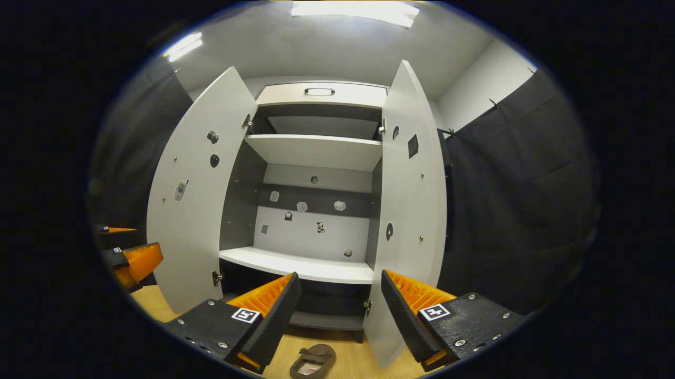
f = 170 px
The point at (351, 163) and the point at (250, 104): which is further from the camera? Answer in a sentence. That's the point at (351, 163).
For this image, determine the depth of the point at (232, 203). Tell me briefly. 49.9 cm or so.
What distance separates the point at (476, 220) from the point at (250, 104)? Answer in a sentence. The distance is about 122.0 cm.
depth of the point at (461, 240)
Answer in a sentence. It's roughly 75.6 cm from the lens.
